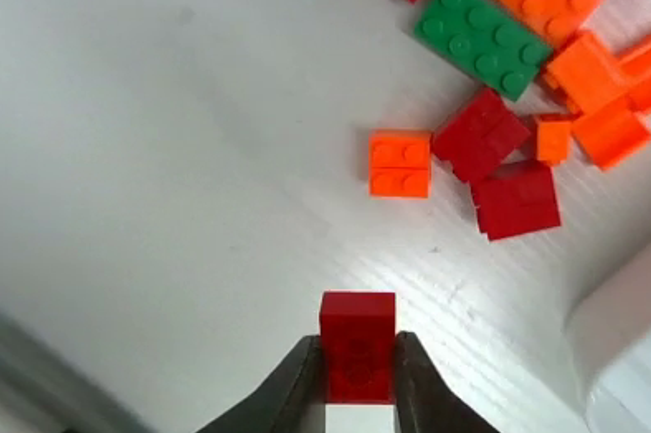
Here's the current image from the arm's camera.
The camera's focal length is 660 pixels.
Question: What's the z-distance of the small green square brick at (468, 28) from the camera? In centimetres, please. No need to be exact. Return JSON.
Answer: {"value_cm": 16}

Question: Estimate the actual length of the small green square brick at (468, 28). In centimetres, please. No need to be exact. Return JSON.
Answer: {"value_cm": 3}

